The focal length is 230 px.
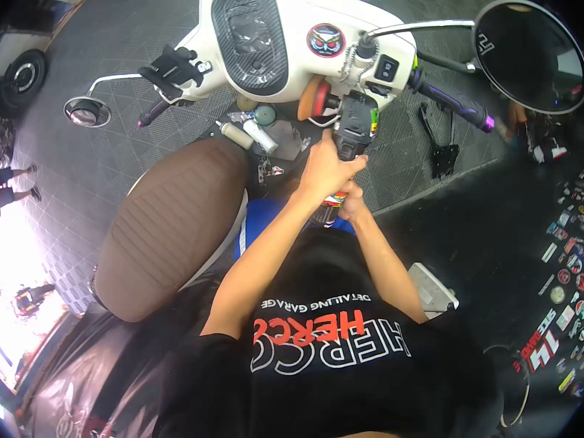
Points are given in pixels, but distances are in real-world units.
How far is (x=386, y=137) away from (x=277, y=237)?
1226 millimetres

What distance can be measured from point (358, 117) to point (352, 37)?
0.471 feet

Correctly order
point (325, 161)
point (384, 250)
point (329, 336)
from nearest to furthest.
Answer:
point (329, 336) < point (325, 161) < point (384, 250)

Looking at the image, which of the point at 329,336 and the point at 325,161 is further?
the point at 325,161

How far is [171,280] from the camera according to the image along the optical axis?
1.993 ft

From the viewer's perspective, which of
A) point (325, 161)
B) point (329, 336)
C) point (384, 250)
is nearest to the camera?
point (329, 336)

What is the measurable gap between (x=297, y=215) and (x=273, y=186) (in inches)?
27.49

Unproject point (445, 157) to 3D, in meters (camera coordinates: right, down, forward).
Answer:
(1.050, -0.422, 1.230)

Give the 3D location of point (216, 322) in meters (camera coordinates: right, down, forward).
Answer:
(-0.112, 0.155, 0.297)

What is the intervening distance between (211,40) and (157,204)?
49.6cm

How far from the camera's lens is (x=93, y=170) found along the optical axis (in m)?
1.233

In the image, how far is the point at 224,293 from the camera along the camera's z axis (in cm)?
32.9

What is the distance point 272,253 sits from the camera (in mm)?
343

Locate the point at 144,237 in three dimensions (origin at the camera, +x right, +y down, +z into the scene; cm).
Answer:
(-44.9, 5.5, 57.7)

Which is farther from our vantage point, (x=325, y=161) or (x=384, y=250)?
(x=384, y=250)

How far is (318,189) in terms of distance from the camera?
35.4 cm

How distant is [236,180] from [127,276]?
47.8cm

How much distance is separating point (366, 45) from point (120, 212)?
2.450 ft

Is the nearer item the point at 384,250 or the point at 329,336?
the point at 329,336

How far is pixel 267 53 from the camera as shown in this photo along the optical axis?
241 mm

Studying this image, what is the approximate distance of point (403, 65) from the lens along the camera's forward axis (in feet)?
0.636

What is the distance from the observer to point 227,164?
61.7 centimetres

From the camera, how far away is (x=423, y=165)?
1286mm
